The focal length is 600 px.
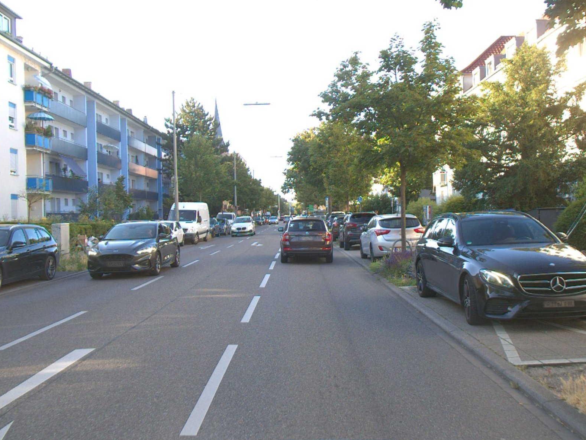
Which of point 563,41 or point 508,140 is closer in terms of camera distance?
point 563,41

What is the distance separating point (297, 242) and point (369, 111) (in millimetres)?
4498

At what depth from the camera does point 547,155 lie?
22364 mm

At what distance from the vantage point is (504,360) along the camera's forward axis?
6.17 metres

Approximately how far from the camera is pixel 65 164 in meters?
51.7

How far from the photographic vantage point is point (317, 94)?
1696cm

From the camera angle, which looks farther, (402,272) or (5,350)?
(402,272)

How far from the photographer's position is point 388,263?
14966 mm

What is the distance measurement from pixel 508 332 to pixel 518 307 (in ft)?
1.10

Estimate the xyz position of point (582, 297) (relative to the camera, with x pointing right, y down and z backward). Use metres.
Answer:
(3.60, 0.92, -7.35)

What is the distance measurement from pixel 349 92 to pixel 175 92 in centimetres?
2209

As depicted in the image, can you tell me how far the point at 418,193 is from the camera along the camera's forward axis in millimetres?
64825

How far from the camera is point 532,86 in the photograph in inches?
966

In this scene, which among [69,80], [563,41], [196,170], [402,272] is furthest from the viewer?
[69,80]

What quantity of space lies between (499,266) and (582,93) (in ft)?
86.3

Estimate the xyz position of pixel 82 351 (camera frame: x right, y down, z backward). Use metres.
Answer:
(-2.41, 1.44, -6.98)

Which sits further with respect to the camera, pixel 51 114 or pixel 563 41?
pixel 51 114

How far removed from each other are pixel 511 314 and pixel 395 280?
620 cm

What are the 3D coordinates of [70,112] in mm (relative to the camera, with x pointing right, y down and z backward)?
(-18288, -8378, -49842)

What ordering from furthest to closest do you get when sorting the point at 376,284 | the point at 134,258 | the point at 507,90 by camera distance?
the point at 507,90 > the point at 134,258 > the point at 376,284

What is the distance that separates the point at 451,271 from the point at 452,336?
179cm

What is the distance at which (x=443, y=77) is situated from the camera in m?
16.0

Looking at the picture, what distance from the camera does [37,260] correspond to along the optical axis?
15167 mm
